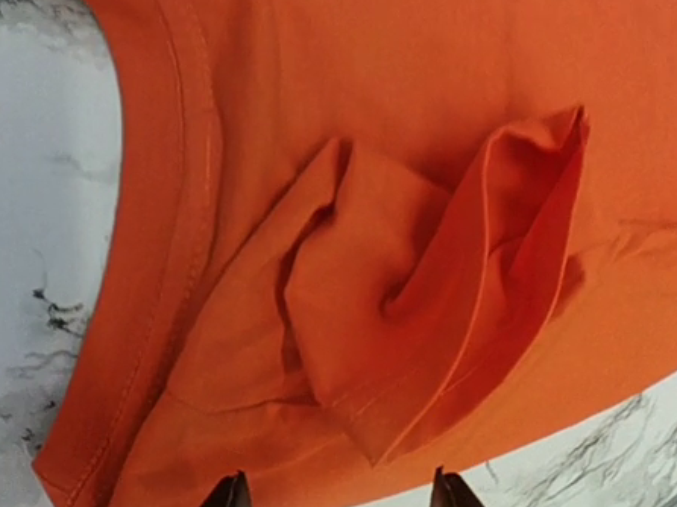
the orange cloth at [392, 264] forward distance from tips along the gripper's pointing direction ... 3.1 inches
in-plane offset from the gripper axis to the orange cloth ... 0.6 inches right; 0.5 inches up
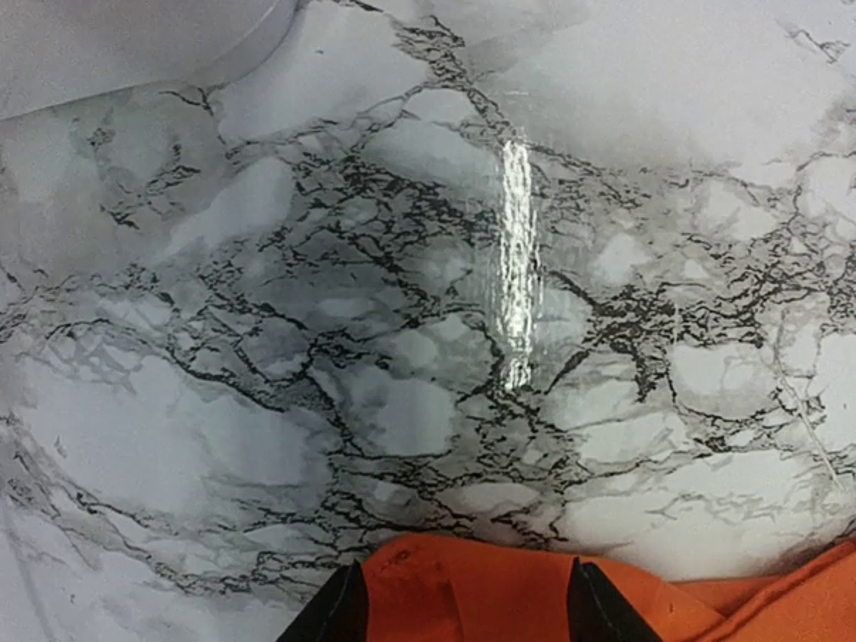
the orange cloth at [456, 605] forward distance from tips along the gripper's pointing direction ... 0.5 inches
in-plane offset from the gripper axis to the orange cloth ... 0.1 inches left; 1.1 inches down
